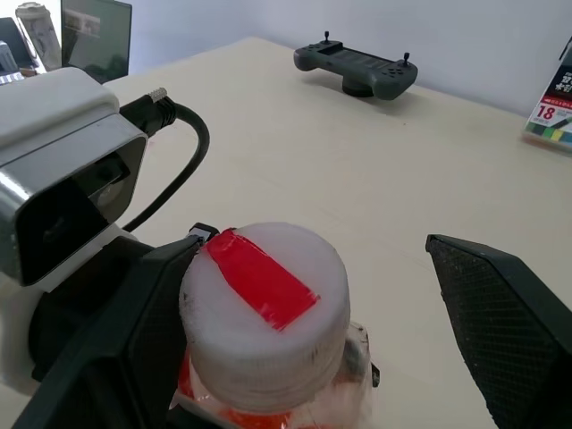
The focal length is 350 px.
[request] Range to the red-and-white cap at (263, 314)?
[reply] Somewhere near 79 mm.
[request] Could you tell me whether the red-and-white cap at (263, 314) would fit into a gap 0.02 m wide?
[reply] no
